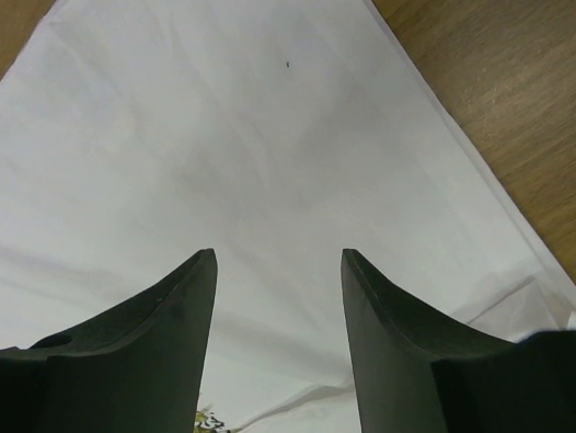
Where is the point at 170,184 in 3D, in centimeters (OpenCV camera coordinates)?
(-6.2, -1.7, 22.7)

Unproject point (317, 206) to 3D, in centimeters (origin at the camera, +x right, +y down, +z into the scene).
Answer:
(1.5, -0.5, 21.8)

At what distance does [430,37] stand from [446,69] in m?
0.015

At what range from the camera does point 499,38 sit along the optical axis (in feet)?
0.551

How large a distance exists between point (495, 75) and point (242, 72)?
109 millimetres

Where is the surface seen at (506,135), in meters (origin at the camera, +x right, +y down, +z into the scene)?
(0.096, -0.036, 0.185)

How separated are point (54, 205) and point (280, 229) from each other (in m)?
0.132

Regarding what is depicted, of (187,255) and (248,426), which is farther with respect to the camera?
(248,426)

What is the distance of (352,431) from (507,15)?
26.3cm

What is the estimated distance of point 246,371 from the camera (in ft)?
0.929

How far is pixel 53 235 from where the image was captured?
257 millimetres

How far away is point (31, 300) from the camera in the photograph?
11.30 inches

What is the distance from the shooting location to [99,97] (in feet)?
0.689

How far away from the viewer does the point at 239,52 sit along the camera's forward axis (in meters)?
0.188

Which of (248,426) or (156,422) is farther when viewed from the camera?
(248,426)

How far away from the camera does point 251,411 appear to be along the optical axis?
0.991 ft

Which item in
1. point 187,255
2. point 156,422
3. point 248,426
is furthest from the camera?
point 248,426

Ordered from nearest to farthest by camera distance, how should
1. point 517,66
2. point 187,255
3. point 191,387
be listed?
point 191,387 → point 517,66 → point 187,255

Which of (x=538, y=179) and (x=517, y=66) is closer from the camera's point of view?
(x=517, y=66)

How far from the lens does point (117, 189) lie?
0.234 m

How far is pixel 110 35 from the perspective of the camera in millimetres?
195

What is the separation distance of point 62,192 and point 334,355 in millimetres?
184

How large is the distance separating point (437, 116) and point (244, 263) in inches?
5.00
